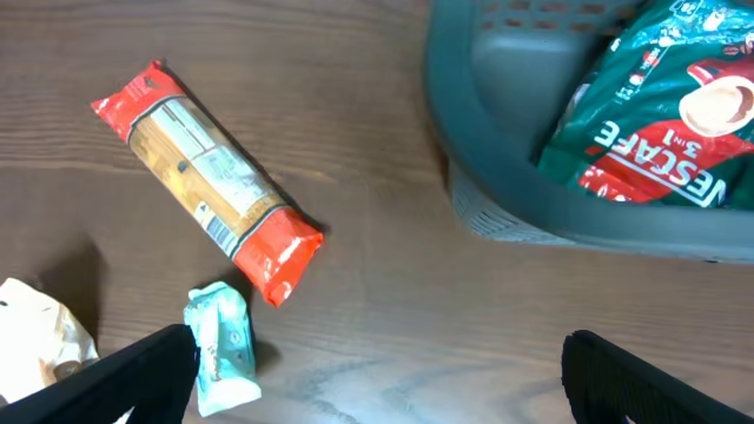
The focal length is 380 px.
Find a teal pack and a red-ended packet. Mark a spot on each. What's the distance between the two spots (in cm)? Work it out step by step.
Teal pack: at (650, 145), depth ≈ 32.6 cm
Red-ended packet: at (255, 225), depth ≈ 37.6 cm
Difference across the image ≈ 36.2 cm
Depth difference = 37.6 - 32.6 = 5.0 cm
Total distance = √(difference across the image² + depth difference²) = √(36.2² + 5.0²) = 36.5 cm
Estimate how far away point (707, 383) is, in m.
0.372
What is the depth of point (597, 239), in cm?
12.8
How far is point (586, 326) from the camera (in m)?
0.386
